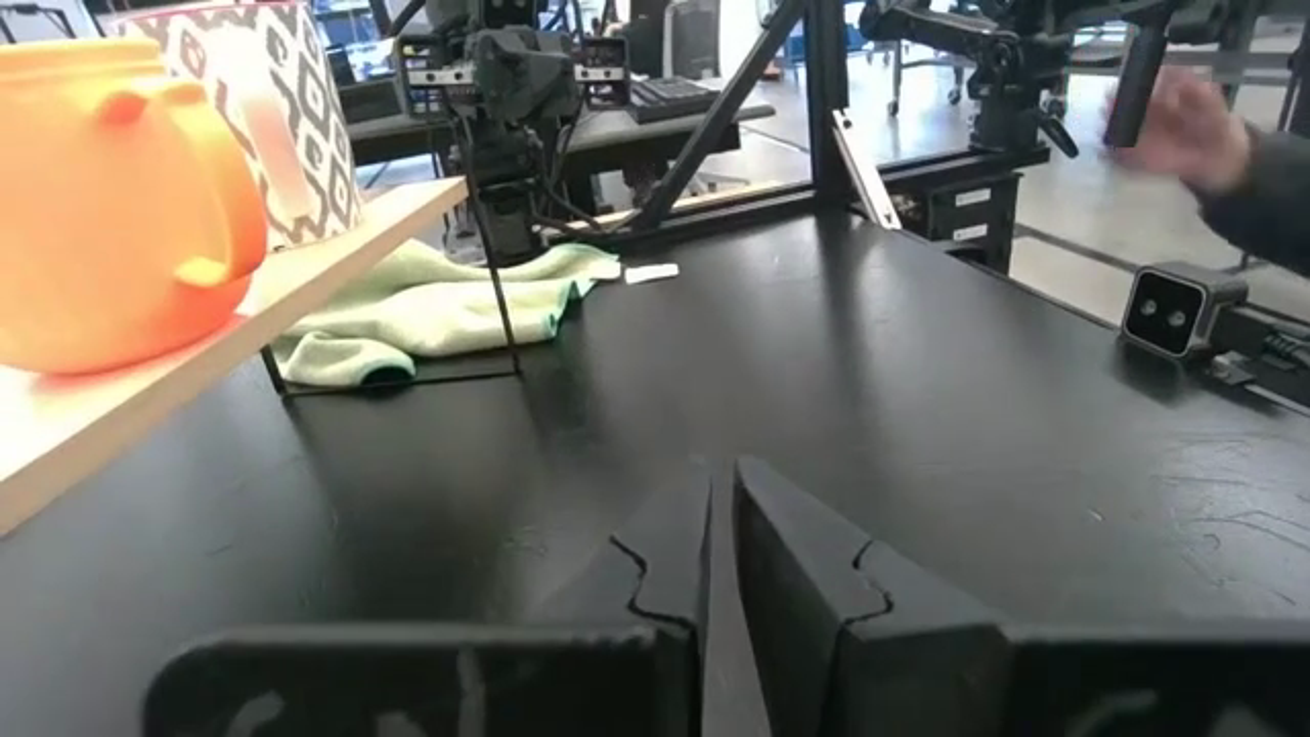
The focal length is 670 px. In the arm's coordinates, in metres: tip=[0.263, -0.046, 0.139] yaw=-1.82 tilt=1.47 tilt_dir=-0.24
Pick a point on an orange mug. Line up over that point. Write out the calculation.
Orange mug: at (134, 232)
Spot straight below the gripper: below the image
Gap right in the image ≈ -0.161 m
Gap up in the image ≈ 0.101 m
Image right, in the arm's axes = (cos(yaw), sin(yaw)) = (cos(-1.82), sin(-1.82)) = (-0.247, -0.969)
Image up, in the arm's axes = (-sin(yaw), cos(yaw)) = (0.969, -0.247)
Move = gap right × image right + gap up × image up = -0.161 × (-0.247, -0.969) + 0.101 × (0.969, -0.247) = (0.138, 0.131) m
Goal = tip + move = (0.263, -0.046) + (0.138, 0.131) = (0.401, 0.085) m
Length of the move = √(0.138² + 0.131²) = 0.190 m
Lined up already (within 0.02 m)? 0.190 ≥ 0.02, so no
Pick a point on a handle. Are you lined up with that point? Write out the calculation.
Handle: at (201, 273)
Spot straight below the gripper: below the image
Gap right in the image ≈ -0.150 m
Gap up in the image ≈ 0.106 m
Image right, in the arm's axes = (cos(yaw), sin(yaw)) = (cos(-1.82), sin(-1.82)) = (-0.247, -0.969)
Image up, in the arm's axes = (-sin(yaw), cos(yaw)) = (0.969, -0.247)
Move = gap right × image right + gap up × image up = -0.150 × (-0.247, -0.969) + 0.106 × (0.969, -0.247) = (0.140, 0.119) m
Goal = tip + move = (0.263, -0.046) + (0.140, 0.119) = (0.403, 0.073) m
Length of the move = √(0.140² + 0.119²) = 0.184 m
Lined up (within 0.02 m)? 0.184 ≥ 0.02, so no
